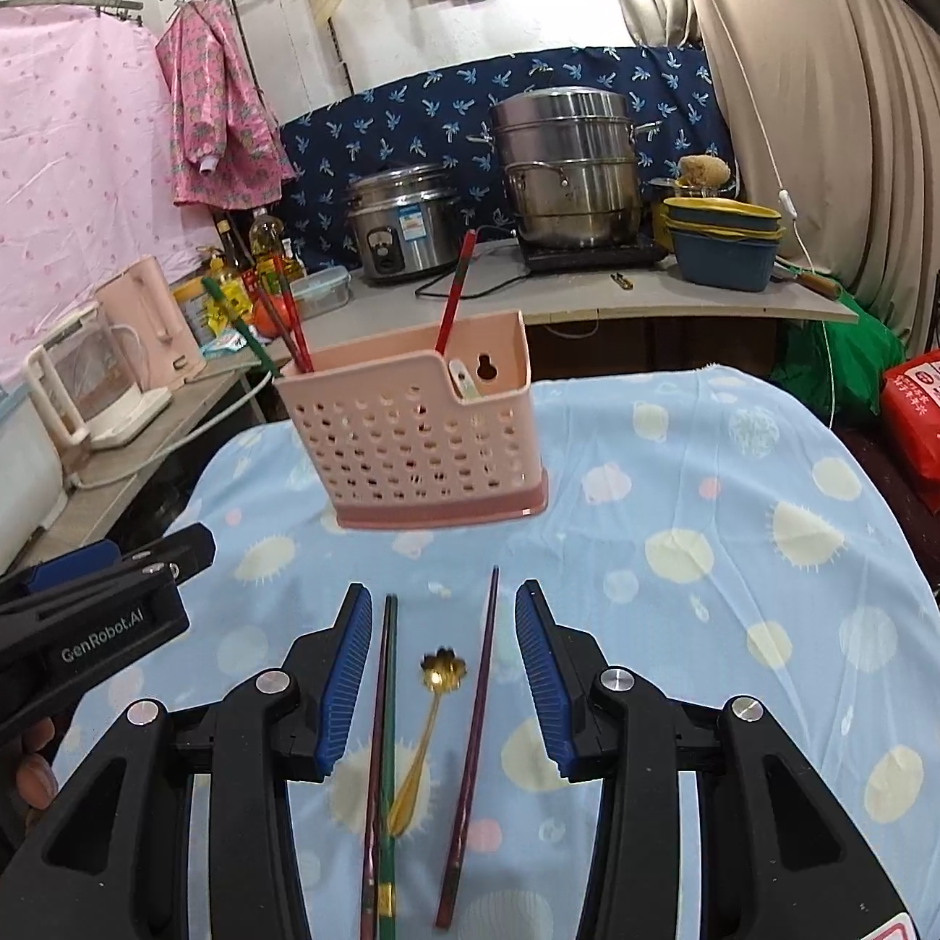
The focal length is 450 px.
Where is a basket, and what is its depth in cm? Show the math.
Location: (402, 455)
Edges: (395, 331), (428, 527)
Size in the image = √((428 - 395)² + (527 - 331)²) = 199 px
Physical size ≈ 15.9 cm
Distance = focal length × physical size / size in the image = 450 × 15.9 / 199 = 36.0 cm
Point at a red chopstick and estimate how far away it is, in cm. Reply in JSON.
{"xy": [470, 236], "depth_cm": 28.4}
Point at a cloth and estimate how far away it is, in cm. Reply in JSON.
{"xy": [723, 547], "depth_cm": 27.0}
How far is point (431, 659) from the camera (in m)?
0.262
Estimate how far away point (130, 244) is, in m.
0.770
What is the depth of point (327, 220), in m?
1.101
